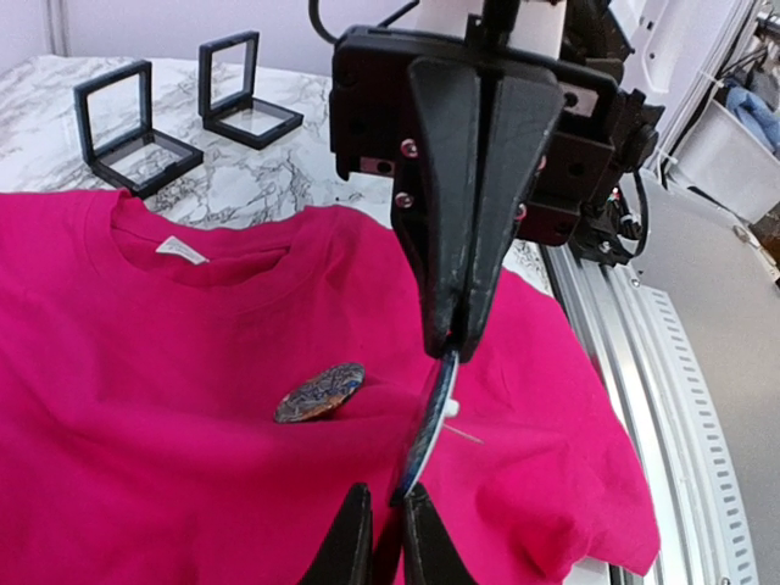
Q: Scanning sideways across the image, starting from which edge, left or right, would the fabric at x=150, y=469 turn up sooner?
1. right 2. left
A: 2.
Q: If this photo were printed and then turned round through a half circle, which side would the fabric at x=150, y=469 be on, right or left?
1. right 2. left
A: 1.
